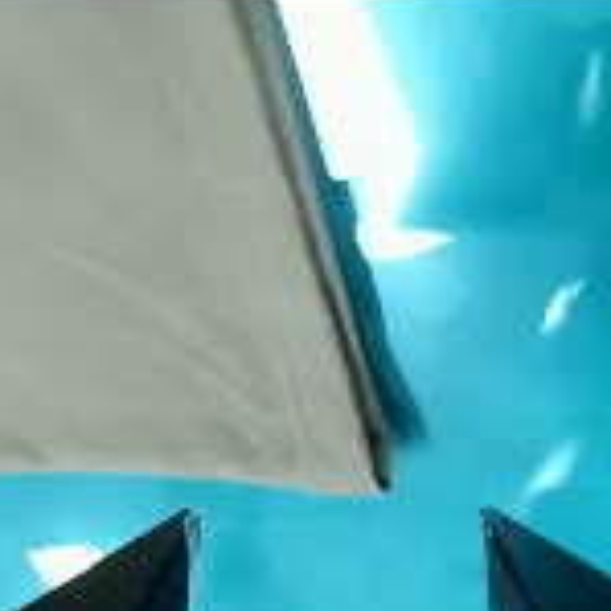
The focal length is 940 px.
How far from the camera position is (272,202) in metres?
0.22

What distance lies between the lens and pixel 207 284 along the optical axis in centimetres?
23.4

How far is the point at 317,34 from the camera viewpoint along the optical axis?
20.3cm

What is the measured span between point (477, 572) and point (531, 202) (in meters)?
0.11

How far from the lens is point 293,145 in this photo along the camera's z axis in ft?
0.69

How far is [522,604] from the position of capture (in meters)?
0.14

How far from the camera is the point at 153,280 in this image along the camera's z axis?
0.780 feet

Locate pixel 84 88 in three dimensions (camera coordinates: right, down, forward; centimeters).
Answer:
(-5.0, -4.9, 21.9)

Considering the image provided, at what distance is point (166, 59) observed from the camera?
0.21 meters

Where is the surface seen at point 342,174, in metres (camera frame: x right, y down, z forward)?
(0.008, -0.029, 0.214)

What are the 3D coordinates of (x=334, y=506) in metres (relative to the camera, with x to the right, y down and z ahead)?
(0.008, 0.056, 0.257)

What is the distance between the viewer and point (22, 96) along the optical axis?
22.4 centimetres

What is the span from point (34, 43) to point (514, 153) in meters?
0.11

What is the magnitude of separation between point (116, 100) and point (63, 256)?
0.05 metres

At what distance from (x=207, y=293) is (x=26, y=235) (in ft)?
0.16

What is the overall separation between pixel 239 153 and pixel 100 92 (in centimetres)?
3.5

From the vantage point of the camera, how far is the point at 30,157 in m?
0.23

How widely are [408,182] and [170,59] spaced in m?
0.06
